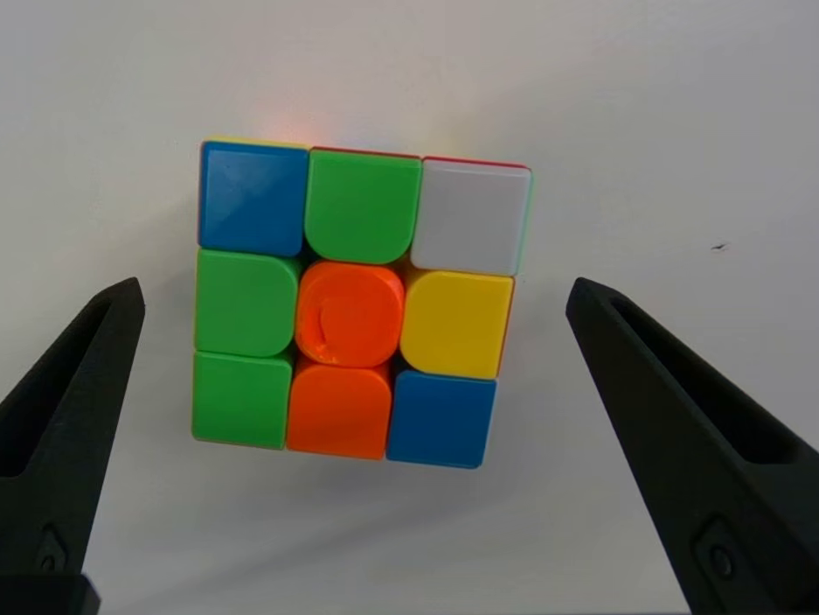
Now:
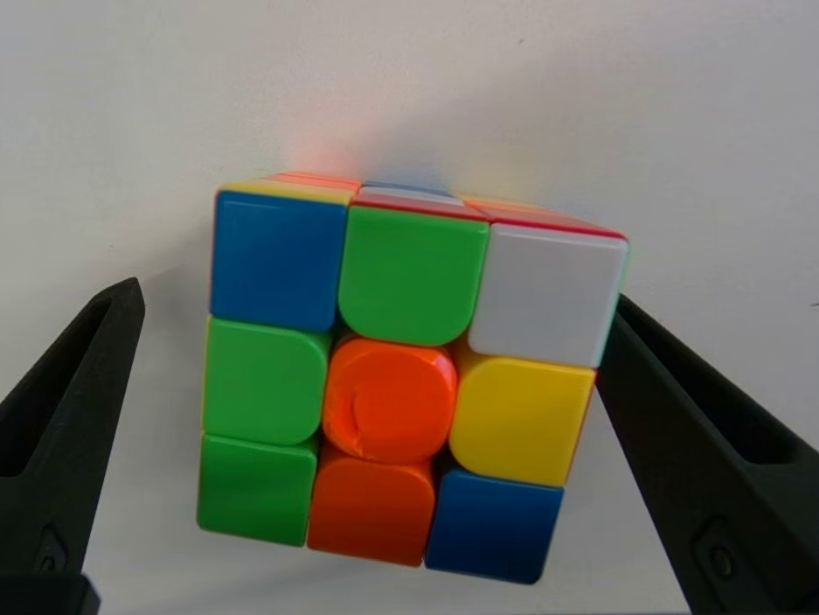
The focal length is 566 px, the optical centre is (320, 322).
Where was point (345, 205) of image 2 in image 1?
[307, 149]
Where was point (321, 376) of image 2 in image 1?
[292, 295]
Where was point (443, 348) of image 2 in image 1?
[391, 266]
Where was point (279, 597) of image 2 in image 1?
[264, 545]
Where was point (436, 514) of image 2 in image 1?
[393, 411]
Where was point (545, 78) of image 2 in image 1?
[476, 61]
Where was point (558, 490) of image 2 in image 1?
[492, 382]
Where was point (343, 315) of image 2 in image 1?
[309, 242]
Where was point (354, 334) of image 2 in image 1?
[319, 258]
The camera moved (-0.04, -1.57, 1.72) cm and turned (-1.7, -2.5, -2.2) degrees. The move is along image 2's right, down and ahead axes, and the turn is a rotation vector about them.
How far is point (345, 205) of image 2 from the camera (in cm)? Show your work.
Match in image 1: (307, 149)
Lens distortion: small
With the camera's turn undone = (307, 149) rotated by (1.7, 2.5, 2.2) degrees = (339, 131)
Parallax in y = 131 - 205 = -74 px
Pixels from centre = 131 - 322 = -191 px
Depth = (focal length × move down - pixels from centre × move ahead) / parallax = (566 × (-1.57) - (-191) × 1.72) / (-74) = (-888.62 - (-328.52)) / (-74) = -560.1 / (-74) = 7.6 cm
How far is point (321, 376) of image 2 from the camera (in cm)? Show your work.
Match in image 1: (292, 295)
Lens distortion: small
With the camera's turn undone = (292, 295) rotated by (1.7, 2.5, 2.2) degrees = (318, 278)
Parallax in y = 278 - 376 = -98 px
Pixels from centre = 278 - 322 = -44 px
Depth = (focal length × move down - pixels from centre × move ahead) / parallax = (566 × (-1.57) - (-44) × 1.72) / (-98) = (-888.62 - (-75.68)) / (-98) = -812.94 / (-98) = 8.3 cm
